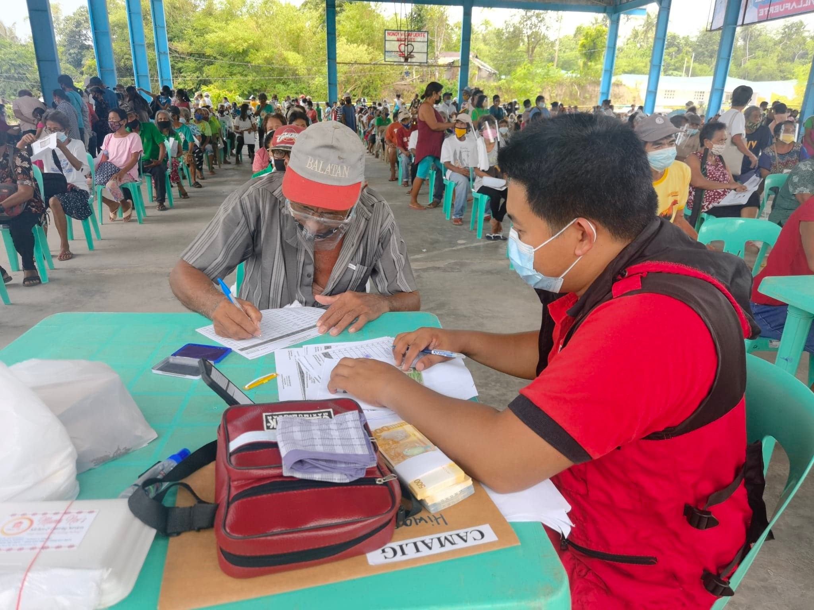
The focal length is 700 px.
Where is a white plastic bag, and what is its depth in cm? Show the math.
Position in the image: (88, 408)
Endpoints: (26, 360), (138, 448)
Size in pixels = sqrt((138 - 26)^2 + (448 - 360)^2) = 142 px
Physical size: about 19.8 cm
Depth = focal length * physical size / size in pixels = 700 * 19.8 / 142 = 97.6 cm
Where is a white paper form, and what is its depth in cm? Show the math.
Position in the image: (273, 332)
Endpoints: (201, 333), (323, 312)
Size in pixels = sqrt((323 - 201)^2 + (333 - 312)^2) = 124 px
Physical size: about 25.8 cm
Depth = focal length * physical size / size in pixels = 700 * 25.8 / 124 = 145.6 cm
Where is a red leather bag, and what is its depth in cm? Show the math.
Position in the image: (275, 499)
Endpoints: (138, 489), (417, 511)
Size in pixels = sqrt((417 - 138)^2 + (511 - 489)^2) = 280 px
Physical size: about 31.1 cm
Depth = focal length * physical size / size in pixels = 700 * 31.1 / 280 = 77.8 cm
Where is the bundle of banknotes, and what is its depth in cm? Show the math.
Position in the image: (422, 466)
Endpoints: (371, 426), (459, 501)
Size in pixels = sqrt((459 - 371)^2 + (501 - 426)^2) = 116 px
Physical size: about 14.7 cm
Depth = focal length * physical size / size in pixels = 700 * 14.7 / 116 = 88.7 cm
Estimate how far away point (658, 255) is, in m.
0.957
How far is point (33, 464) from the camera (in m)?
0.805
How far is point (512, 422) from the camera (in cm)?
89.5
